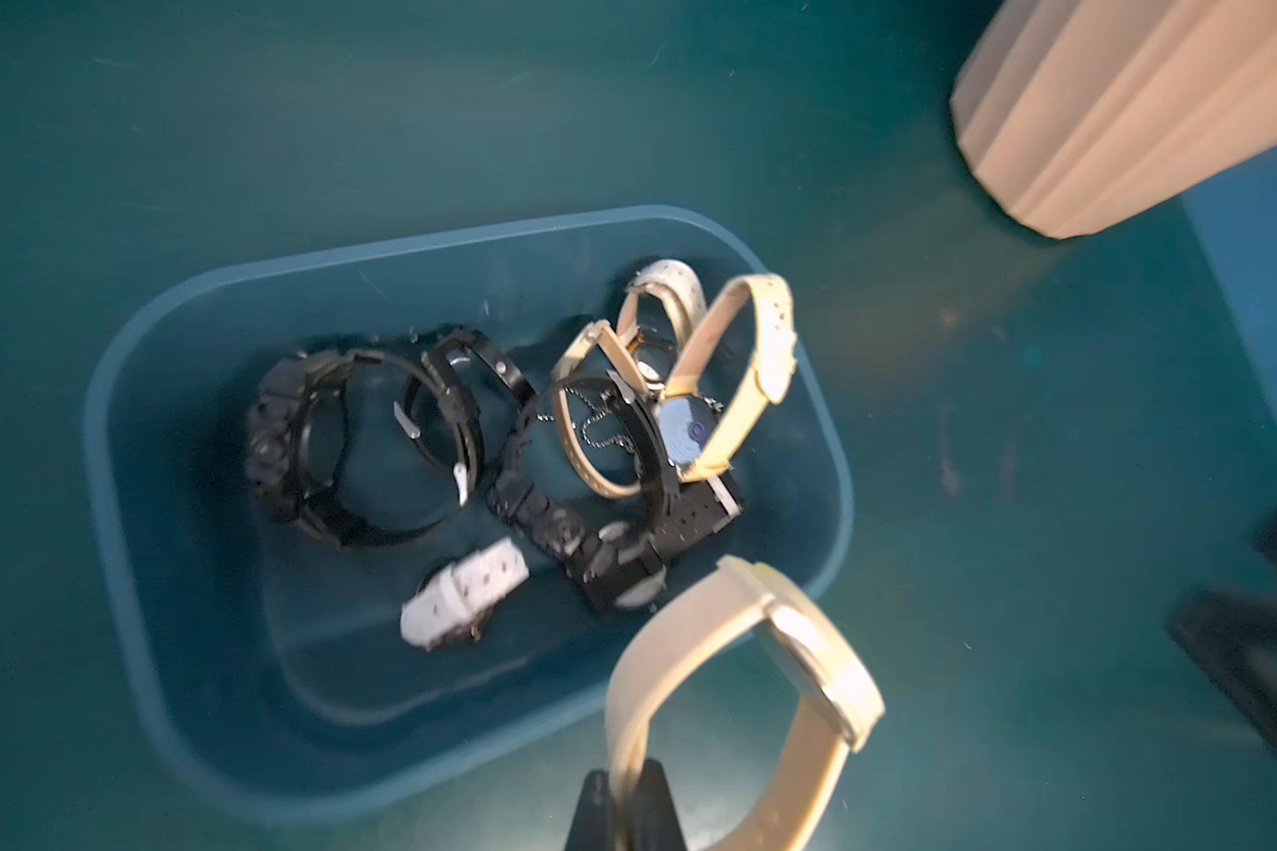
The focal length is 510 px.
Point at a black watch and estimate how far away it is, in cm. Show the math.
Position in the image: (303, 379)
Endpoints: (364, 349), (364, 545)
Apparent size = 545 - 349 = 196 px
Real size: about 7.1 cm
Distance = focal length * real size / apparent size = 510 * 7.1 / 196 = 18.5 cm
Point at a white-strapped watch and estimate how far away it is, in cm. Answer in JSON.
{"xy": [745, 595], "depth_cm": 9.2}
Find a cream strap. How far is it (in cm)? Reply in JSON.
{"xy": [771, 363], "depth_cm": 18.4}
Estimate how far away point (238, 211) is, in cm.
22.8
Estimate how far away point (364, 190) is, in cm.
24.5
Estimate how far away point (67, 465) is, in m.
0.192
